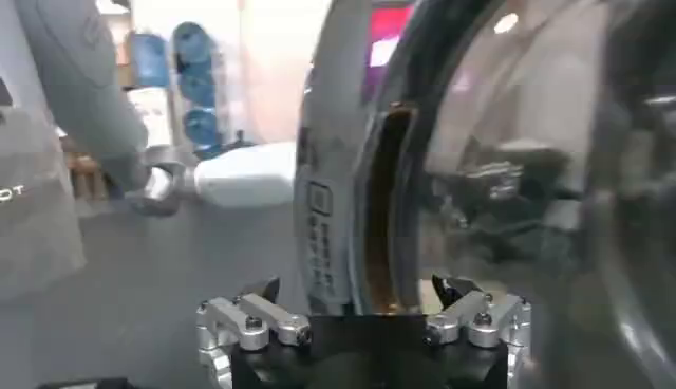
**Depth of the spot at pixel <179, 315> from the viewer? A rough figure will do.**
0.87 meters

